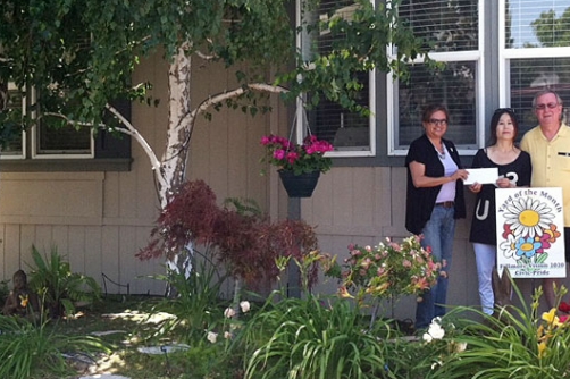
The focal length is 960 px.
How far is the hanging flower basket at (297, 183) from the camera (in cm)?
745.7
